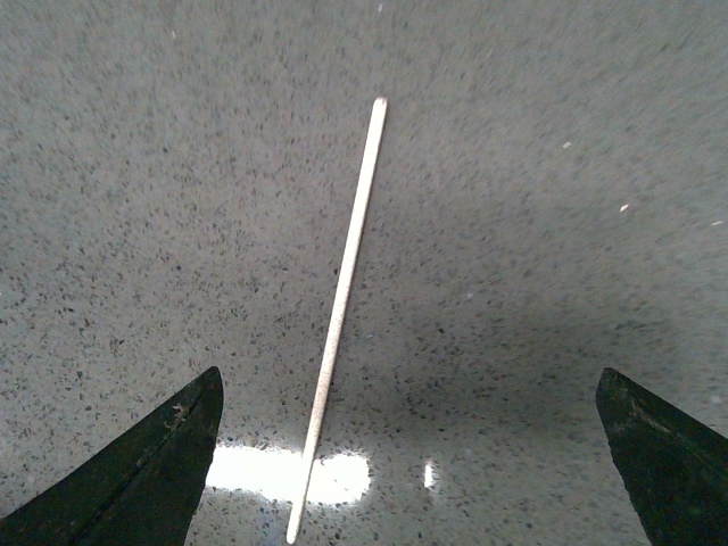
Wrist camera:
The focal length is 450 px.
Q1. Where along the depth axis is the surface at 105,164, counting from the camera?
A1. 250mm.

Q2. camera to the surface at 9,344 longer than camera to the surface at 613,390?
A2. Yep.

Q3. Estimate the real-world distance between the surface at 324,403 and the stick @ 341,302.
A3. 49mm.

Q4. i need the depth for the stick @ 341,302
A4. 225mm.

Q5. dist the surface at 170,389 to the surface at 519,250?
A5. 187mm.

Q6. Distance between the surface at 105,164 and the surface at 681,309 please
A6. 310mm.

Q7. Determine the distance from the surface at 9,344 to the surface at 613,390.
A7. 274mm.

